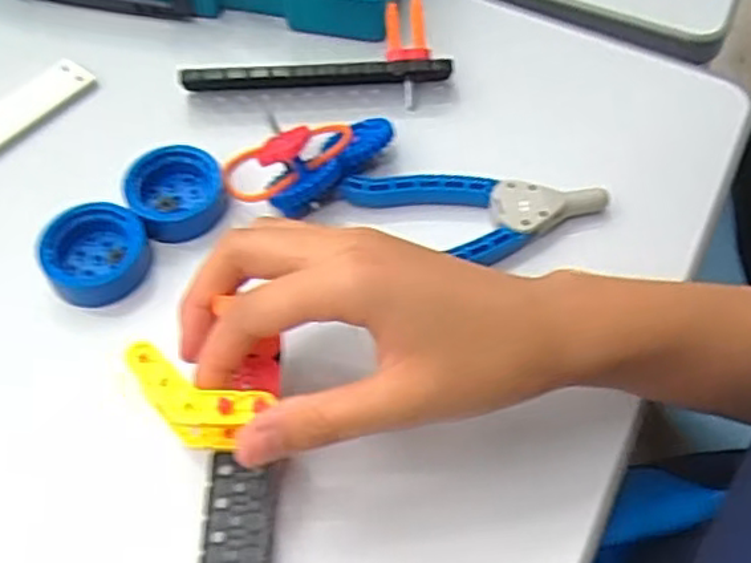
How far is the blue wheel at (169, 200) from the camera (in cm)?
40.1
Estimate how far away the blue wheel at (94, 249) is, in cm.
38.3
